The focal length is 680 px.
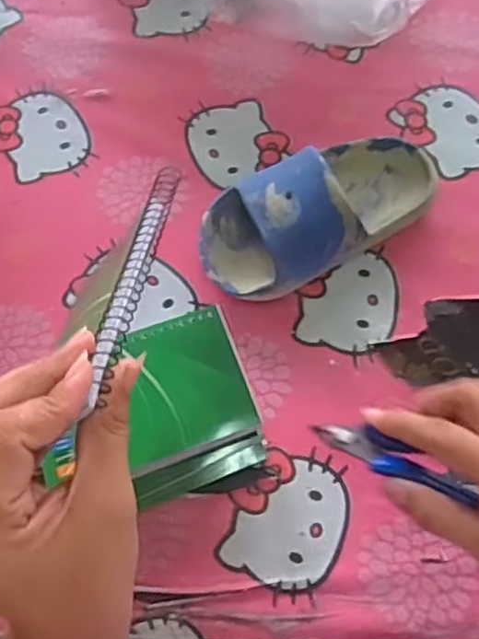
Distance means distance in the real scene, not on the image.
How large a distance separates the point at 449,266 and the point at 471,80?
0.538 feet

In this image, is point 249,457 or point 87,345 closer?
point 87,345

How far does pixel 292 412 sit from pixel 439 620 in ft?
0.466

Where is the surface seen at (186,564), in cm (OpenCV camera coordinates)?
(-3.3, 14.7, 42.2)

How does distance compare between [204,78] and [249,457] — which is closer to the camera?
[249,457]

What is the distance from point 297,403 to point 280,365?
0.089 feet

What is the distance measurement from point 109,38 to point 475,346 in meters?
0.374

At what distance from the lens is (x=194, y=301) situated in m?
0.476

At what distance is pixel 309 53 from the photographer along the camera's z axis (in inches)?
21.83

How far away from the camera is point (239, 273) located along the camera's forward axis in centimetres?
47.1

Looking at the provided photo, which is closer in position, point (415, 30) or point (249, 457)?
point (249, 457)

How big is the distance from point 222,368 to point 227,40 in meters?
0.291

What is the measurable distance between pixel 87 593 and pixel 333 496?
0.222 meters

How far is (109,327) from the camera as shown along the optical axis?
0.274m

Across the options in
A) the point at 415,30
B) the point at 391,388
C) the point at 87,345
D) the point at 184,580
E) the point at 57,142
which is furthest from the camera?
the point at 415,30

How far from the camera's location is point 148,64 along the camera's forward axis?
540mm

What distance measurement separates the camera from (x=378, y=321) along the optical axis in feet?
1.567

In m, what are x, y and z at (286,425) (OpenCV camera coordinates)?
(0.029, 0.068, 0.452)

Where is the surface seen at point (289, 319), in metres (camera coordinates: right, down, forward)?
(0.034, -0.001, 0.475)

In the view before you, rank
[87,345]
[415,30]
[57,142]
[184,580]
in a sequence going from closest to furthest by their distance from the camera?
[87,345] < [184,580] < [57,142] < [415,30]

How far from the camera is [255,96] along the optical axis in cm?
53.4

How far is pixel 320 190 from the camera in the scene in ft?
1.456

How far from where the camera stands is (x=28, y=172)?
50.1 centimetres
